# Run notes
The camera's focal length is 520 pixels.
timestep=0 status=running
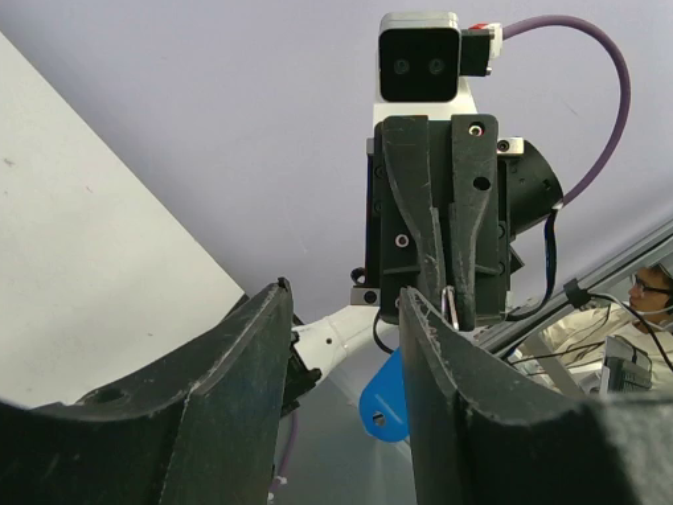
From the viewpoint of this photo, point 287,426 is 0.723 m away.
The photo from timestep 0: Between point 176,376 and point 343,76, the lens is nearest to point 176,376.
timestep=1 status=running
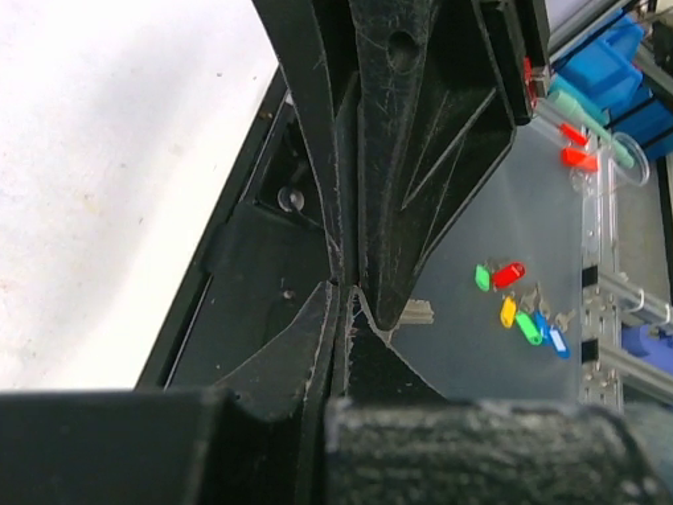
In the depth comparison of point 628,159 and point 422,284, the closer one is point 422,284.
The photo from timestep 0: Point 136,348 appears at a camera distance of 0.602 m.
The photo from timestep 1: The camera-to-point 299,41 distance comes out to 0.134 m.
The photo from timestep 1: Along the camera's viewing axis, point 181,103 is 0.550 m out.
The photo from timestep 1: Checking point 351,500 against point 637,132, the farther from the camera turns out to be point 637,132.
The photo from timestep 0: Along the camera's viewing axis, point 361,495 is 0.754 m out.
